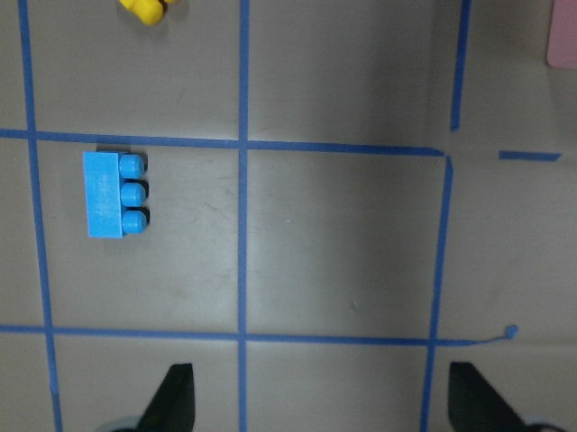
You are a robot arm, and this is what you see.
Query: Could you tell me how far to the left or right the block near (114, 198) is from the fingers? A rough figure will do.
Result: left by 8 inches
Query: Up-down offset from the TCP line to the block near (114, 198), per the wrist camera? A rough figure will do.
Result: up by 2 inches
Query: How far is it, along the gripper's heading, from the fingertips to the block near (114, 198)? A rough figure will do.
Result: 12 inches
